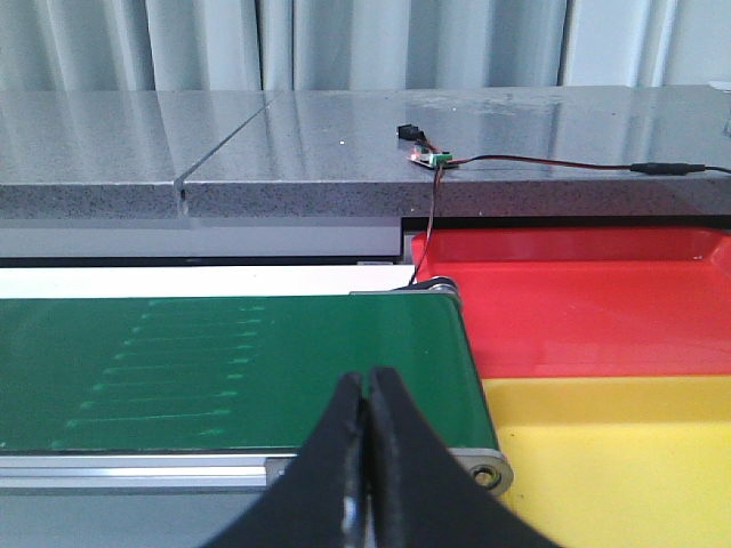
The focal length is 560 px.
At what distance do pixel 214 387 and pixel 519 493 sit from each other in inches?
7.21

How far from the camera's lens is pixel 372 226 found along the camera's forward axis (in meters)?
0.596

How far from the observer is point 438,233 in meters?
0.589

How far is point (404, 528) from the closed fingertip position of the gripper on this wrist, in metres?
0.052

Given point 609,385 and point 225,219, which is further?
point 225,219

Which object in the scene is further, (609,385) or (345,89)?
(345,89)

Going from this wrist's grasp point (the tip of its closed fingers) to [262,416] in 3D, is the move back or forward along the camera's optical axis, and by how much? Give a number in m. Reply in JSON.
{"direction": "forward", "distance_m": 0.172}

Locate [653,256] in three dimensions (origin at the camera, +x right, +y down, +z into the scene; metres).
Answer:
(0.304, -0.005, 0.590)

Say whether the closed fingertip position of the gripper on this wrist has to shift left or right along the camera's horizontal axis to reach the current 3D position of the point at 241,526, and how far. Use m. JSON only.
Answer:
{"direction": "left", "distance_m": 0.017}

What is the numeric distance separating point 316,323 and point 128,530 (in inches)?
6.14

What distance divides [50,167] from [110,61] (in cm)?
65.8

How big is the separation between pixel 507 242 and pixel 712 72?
0.815 meters

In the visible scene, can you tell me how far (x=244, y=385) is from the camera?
31.1cm

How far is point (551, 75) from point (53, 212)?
0.955 meters

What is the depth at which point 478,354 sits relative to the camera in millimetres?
449

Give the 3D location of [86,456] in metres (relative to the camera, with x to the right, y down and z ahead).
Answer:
(-0.130, 0.092, 0.267)

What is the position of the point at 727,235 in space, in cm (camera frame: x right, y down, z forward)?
(36.8, -2.5, 57.3)

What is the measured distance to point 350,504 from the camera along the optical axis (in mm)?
70

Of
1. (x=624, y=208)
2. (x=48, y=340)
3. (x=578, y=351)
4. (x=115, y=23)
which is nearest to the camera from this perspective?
(x=48, y=340)

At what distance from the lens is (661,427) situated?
0.369 meters

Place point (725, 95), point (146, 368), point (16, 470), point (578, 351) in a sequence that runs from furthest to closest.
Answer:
point (725, 95) → point (578, 351) → point (146, 368) → point (16, 470)

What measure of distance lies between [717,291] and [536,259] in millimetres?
166

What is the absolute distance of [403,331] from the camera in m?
0.355

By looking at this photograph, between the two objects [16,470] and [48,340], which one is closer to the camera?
[16,470]

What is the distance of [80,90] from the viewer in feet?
3.832

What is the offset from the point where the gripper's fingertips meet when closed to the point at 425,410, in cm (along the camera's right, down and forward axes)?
(2.9, 4.5, 17.2)

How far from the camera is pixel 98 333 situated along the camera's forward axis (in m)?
0.362
